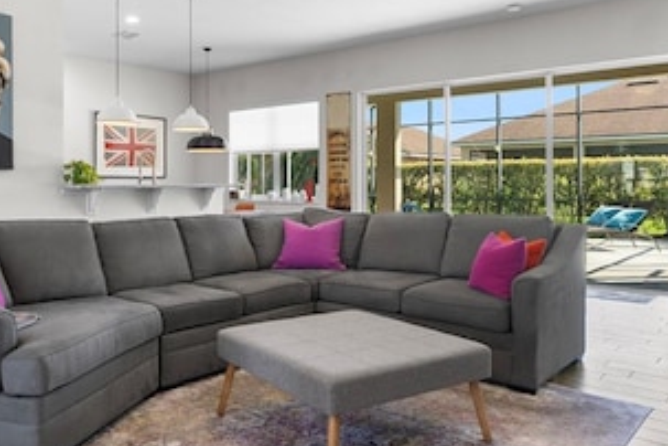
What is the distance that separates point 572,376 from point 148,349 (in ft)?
7.91

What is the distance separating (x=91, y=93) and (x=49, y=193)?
14.3 ft

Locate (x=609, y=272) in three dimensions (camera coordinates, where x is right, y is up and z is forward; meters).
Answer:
(3.09, -0.55, 7.67)

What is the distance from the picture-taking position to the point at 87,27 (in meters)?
6.65

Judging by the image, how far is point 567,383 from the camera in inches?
145

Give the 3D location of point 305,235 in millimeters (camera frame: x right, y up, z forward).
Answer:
(-238, -84, 4627)

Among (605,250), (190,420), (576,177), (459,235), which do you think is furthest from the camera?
(605,250)

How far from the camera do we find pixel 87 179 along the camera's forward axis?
463 centimetres

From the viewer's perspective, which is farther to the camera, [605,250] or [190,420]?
[605,250]

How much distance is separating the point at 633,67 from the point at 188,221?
195 inches

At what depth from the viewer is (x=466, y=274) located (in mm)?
4290

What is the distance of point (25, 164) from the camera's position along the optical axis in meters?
4.23

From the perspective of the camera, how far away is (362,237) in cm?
482

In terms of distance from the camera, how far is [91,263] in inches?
135

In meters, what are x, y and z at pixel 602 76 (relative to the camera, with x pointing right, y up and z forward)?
(2.78, 1.57, 6.93)

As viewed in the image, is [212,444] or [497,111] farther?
[497,111]

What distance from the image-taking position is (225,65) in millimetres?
9090

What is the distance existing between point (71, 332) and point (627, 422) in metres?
2.54

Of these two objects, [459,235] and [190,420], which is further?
[459,235]

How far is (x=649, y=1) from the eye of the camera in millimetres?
6079

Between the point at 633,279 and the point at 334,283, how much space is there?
4451mm

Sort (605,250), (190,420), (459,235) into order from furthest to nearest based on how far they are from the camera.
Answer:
(605,250), (459,235), (190,420)

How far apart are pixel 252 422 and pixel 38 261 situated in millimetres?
1439
